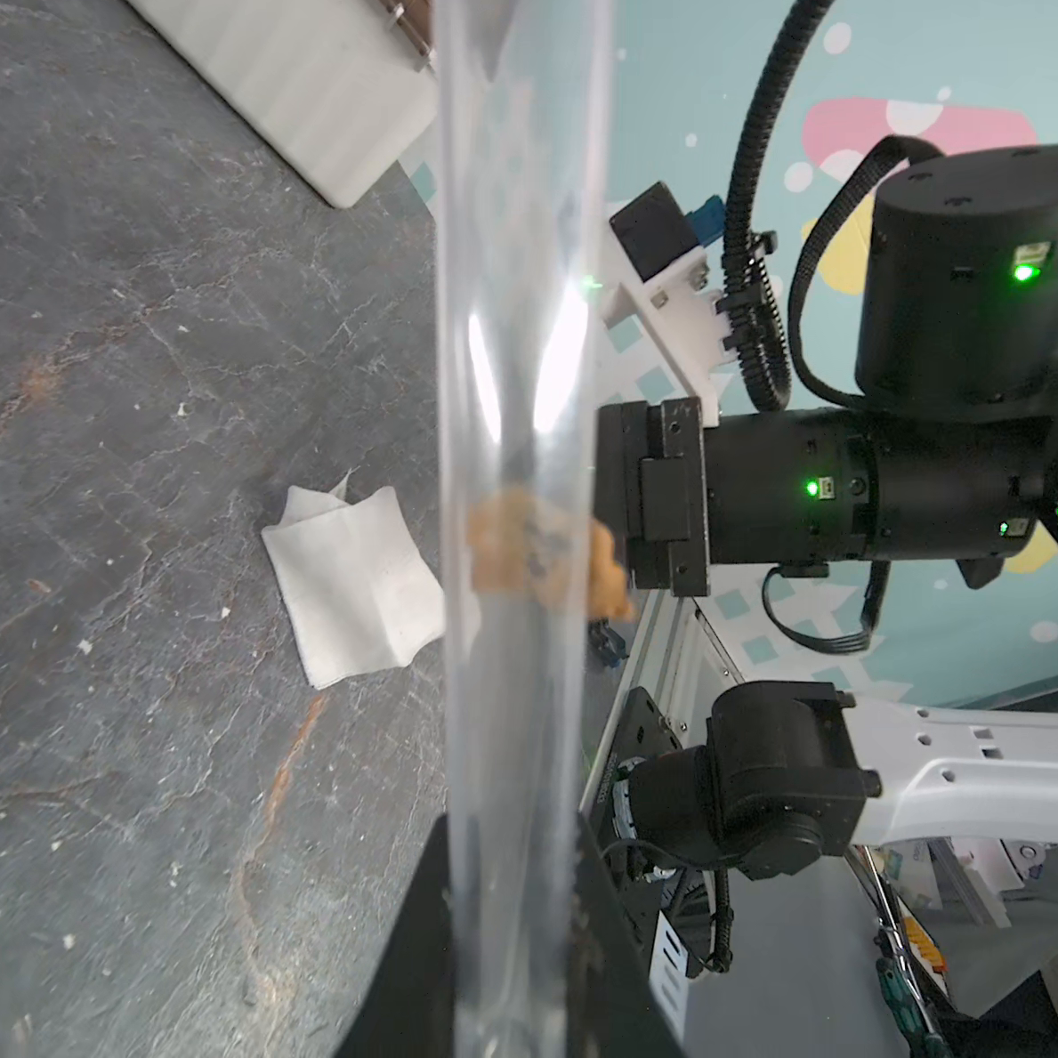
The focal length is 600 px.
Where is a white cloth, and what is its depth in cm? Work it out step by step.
Pixel: (361, 593)
Edges: (282, 597), (418, 553)
Apparent size = √((418 − 282)² + (597 − 553)²) = 143 px
True size ≈ 6.5 cm
Distance = focal length × true size / apparent size = 600 × 6.5 / 143 = 27.3 cm
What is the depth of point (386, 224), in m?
0.51
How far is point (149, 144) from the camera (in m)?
0.34
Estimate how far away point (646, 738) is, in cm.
45.4
